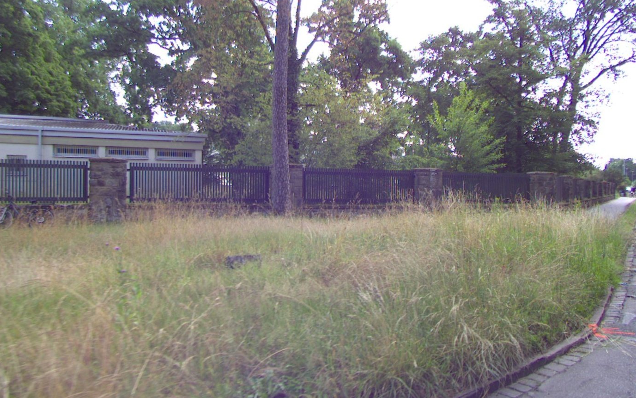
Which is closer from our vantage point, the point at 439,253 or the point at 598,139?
the point at 439,253

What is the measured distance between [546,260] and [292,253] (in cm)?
344

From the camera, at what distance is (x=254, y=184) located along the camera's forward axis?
718 inches

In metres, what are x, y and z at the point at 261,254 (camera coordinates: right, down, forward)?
(-0.85, 0.79, 6.79)

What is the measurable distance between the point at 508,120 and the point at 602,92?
1968cm

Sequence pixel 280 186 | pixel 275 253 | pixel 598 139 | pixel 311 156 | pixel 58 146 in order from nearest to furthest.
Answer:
pixel 275 253, pixel 280 186, pixel 311 156, pixel 58 146, pixel 598 139

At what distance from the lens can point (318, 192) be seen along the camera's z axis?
67.3 feet

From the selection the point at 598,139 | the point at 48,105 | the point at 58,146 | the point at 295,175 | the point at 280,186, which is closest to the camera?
the point at 280,186

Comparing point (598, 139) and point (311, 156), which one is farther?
point (598, 139)

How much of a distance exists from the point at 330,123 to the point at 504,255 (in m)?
13.5

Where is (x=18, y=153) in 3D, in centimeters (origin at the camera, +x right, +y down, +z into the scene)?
(-1422, -208, 2081)

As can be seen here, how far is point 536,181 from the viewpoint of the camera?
21046 mm

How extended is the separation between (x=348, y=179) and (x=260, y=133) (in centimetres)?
445

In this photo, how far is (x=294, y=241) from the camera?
795 cm

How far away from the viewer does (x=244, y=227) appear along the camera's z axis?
8.20 m

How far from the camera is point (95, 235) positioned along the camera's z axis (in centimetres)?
860

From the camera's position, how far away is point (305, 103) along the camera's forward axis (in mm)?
20257

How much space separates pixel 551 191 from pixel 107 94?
151 feet

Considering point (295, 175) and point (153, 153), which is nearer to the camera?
point (295, 175)

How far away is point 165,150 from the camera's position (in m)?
23.5

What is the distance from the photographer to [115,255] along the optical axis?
747cm

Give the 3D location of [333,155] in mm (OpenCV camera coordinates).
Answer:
(713, -2074, 22615)

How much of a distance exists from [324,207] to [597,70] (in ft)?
141
